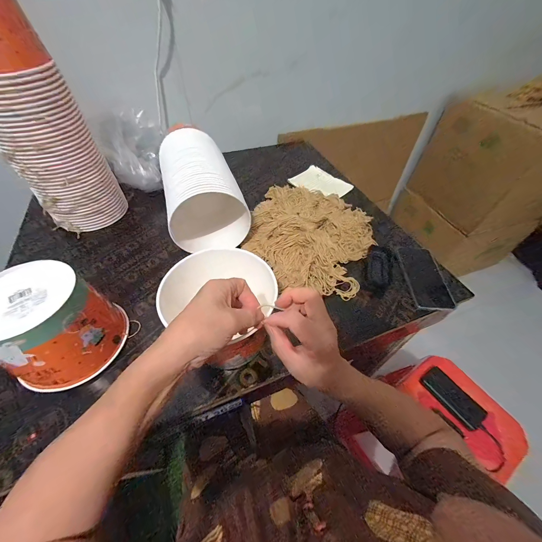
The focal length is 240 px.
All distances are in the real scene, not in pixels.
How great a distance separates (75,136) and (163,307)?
0.43 meters

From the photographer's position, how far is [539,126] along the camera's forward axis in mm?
413

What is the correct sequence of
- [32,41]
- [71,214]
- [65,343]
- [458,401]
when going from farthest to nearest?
[458,401]
[71,214]
[32,41]
[65,343]

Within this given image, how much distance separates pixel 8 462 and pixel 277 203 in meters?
0.65

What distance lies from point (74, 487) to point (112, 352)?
0.22m

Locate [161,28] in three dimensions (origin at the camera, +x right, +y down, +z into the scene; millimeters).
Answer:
(-273, -606, 603)

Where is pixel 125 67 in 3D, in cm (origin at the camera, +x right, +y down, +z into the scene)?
(-37.2, -52.1, 61.9)

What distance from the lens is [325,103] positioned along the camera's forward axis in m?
0.76

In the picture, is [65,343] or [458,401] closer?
[65,343]

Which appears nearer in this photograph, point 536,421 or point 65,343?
point 65,343

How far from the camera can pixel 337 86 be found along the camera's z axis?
69.7 centimetres

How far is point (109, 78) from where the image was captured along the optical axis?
61.4 centimetres

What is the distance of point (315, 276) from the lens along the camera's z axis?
498 millimetres

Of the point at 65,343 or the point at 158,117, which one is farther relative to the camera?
the point at 158,117

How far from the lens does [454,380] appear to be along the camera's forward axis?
27.42 inches

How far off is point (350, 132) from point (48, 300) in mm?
826

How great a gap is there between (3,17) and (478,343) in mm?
1298

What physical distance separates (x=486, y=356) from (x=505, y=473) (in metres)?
0.31

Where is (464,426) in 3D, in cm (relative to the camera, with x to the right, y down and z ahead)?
(51.2, 41.4, 64.0)

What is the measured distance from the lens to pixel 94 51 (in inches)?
22.59

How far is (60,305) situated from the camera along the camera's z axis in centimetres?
31.5

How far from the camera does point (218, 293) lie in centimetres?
24.6

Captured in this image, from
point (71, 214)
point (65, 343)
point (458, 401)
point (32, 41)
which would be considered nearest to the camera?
point (65, 343)
